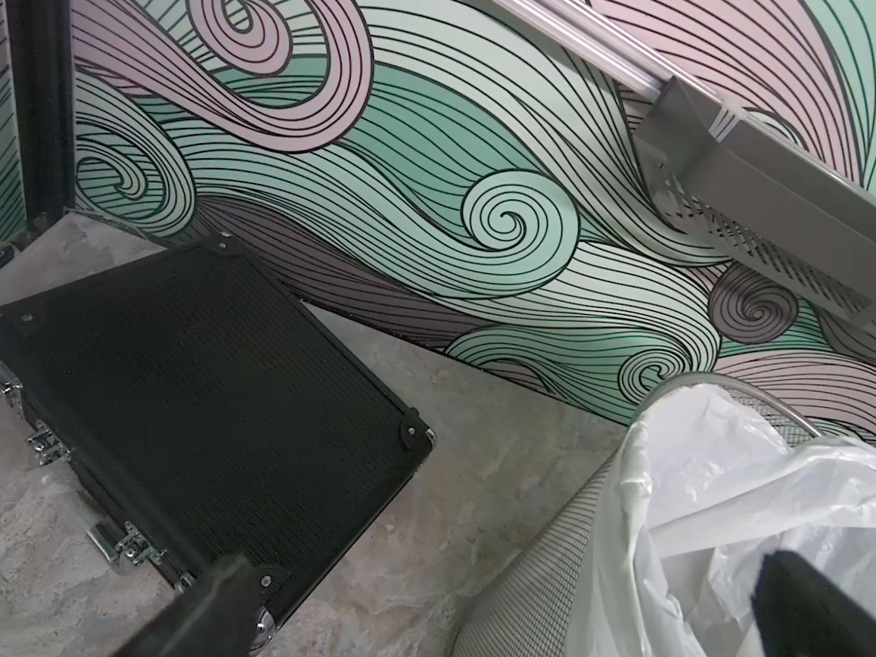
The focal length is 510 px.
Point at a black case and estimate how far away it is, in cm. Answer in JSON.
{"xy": [236, 440], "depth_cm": 39.1}
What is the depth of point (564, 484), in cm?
59.8
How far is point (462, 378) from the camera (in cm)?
63.0
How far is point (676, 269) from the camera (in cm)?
59.2
